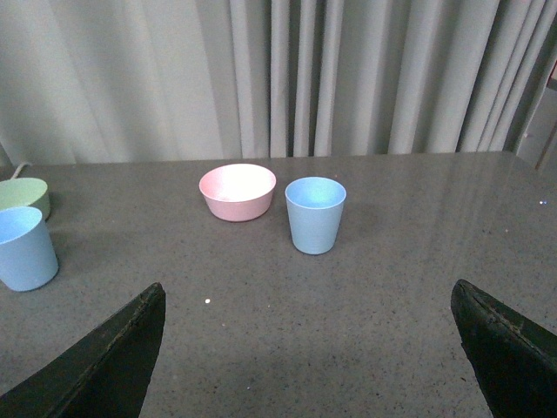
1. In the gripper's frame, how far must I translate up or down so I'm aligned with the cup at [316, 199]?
Down: 15.0 cm.
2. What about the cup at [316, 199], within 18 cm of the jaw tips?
No.
